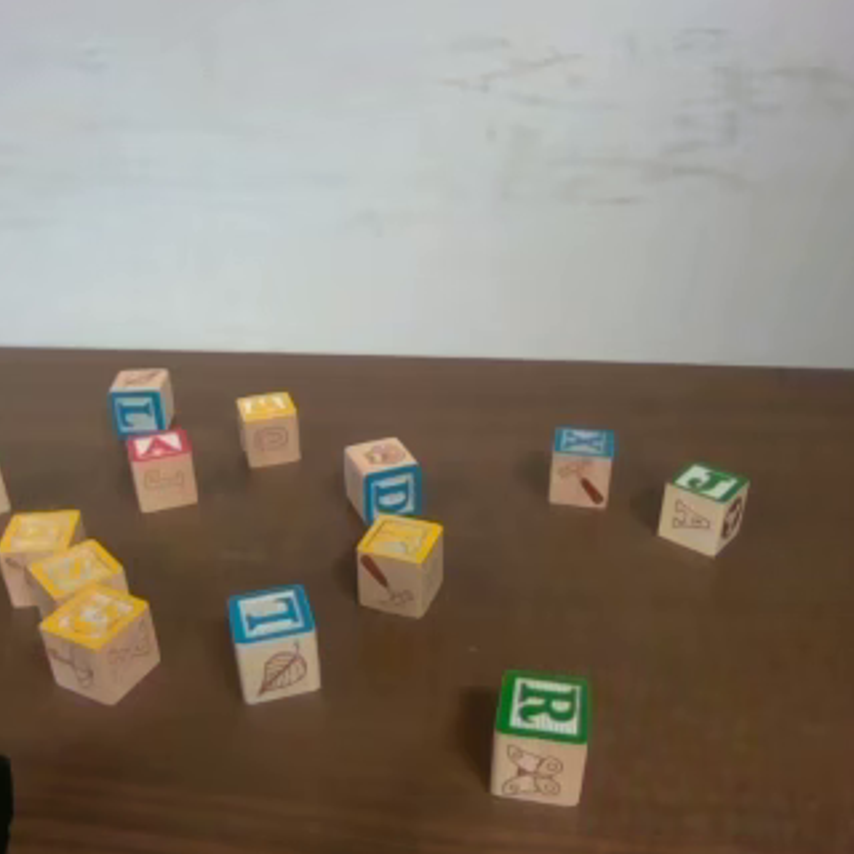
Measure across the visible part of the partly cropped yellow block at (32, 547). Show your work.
True size ≈ 3.9 cm
Opposite edges: (7, 586), (57, 511)
Size in pixels = √((57 - 7)² + (586 - 511)²) = 90 px
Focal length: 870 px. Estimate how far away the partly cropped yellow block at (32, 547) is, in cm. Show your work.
Distance from the camera = focal length · true size / size in pixels = 870 · 3.9 / 90 = 37.7 cm
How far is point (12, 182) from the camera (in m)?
0.605
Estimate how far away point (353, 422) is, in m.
0.550
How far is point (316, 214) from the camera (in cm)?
60.0
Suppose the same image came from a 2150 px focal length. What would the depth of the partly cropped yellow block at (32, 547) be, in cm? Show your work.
Distance from the camera = focal length · true size / size in pixels = 2150 · 3.9 / 90 = 93.2 cm
